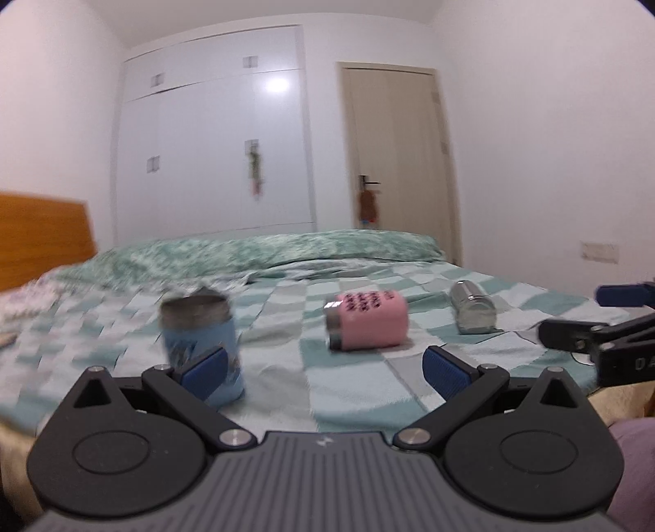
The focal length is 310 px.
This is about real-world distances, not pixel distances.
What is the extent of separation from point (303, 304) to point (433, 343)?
0.385 metres

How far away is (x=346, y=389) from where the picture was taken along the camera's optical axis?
1.019ft

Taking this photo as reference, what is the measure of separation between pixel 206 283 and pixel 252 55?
2.229m

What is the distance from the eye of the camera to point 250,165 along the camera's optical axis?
2259mm

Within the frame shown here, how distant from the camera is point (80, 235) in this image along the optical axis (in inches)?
63.61

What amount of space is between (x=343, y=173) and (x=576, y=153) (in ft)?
5.603

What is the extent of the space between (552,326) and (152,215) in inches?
103.96

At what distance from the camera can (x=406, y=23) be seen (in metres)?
2.206

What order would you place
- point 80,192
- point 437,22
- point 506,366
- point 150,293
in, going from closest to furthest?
point 506,366 → point 150,293 → point 80,192 → point 437,22

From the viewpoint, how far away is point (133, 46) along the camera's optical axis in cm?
194.1

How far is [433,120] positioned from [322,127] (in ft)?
3.266

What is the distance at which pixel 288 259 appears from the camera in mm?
1151

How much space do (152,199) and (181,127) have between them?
26.04 inches

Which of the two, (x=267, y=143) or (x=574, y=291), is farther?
(x=267, y=143)

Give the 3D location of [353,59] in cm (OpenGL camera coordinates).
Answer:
(24.0, 188.5, -222.0)

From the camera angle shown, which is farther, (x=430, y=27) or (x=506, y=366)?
(x=430, y=27)

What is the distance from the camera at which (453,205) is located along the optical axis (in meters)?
2.452

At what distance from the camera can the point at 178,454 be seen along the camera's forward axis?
4.9 centimetres

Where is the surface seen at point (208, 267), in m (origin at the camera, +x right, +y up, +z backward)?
(-0.478, 0.022, -1.175)

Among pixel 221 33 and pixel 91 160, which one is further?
pixel 221 33

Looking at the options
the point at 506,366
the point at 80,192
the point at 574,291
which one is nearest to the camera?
the point at 506,366

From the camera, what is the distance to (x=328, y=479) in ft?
0.156

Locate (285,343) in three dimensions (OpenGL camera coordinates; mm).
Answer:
(-63, -108, -460)
